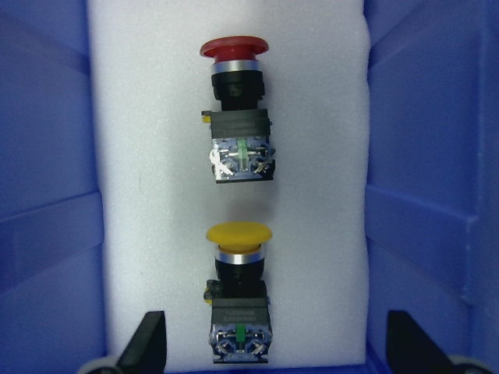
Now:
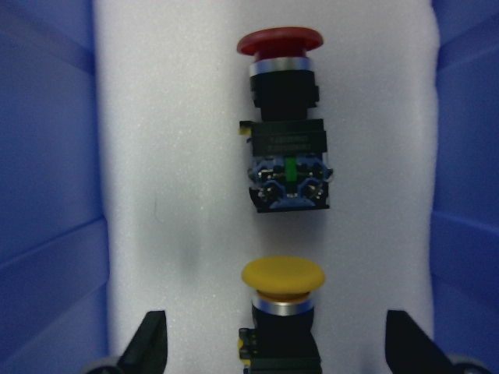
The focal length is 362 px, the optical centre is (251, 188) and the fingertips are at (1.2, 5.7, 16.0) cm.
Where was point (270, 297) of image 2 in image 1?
[228, 250]
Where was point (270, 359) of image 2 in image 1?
[227, 299]
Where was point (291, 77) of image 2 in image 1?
[243, 76]
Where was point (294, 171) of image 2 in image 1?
[245, 150]
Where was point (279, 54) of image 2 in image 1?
[233, 57]
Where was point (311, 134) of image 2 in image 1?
[257, 121]
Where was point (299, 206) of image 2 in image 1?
[250, 178]
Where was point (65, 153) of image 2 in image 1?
[67, 138]
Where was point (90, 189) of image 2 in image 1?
[87, 167]
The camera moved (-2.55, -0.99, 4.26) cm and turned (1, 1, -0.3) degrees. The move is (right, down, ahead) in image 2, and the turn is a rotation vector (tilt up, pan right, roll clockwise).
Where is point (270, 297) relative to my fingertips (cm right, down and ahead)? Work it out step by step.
Match in image 1: (228, 250)
Lens distortion: small
Corrected for the turn = (228, 250) rotated by (-1, -1, 0.3) degrees = (221, 256)
Disparity in x = 221 - 270 = -49 px
Pixels from centre = 221 - 251 = -30 px
Depth = (focal length * move right - pixels from centre * move ahead) / disparity = (362 * (-2.55) - (-30) * 4.26) / (-49) = (-923.1 - (-127.8)) / (-49) = -795.3 / (-49) = 16.2 cm
Right of the camera = (x - centre x) * depth / focal length = (270 - 251) * 16.2 / 362 = 0.9 cm
Down from the camera = (y - centre y) * depth / focal length = (297 - 188) * 16.2 / 362 = 4.9 cm
Offset = (right, down, depth) - fingertips = (0.9, 4.9, 16.2) - (1.2, 5.7, 16.0) = (-0.3, -0.8, 0.2) cm
Between the fingers? yes
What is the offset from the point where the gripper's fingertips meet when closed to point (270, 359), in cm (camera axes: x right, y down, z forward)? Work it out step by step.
Match in image 1: (227, 299)
Lens distortion: small
Corrected for the turn = (227, 299) rotated by (-1, -1, 0.3) degrees = (220, 306)
Disparity in y = 306 - 359 = -53 px
Pixels from centre = 306 - 188 = 118 px
Depth = (focal length * move down - pixels from centre * move ahead) / disparity = (362 * (-0.99) - 118 * 4.26) / (-53) = (-358.38 - 502.68) / (-53) = -861.06 / (-53) = 16.2 cm
Right of the camera = (x - centre x) * depth / focal length = (270 - 251) * 16.2 / 362 = 0.9 cm
Down from the camera = (y - centre y) * depth / focal length = (359 - 188) * 16.2 / 362 = 7.7 cm
Offset = (right, down, depth) - fingertips = (0.9, 7.7, 16.2) - (1.2, 5.7, 16.0) = (-0.3, 2.0, 0.2) cm
Between the fingers? no
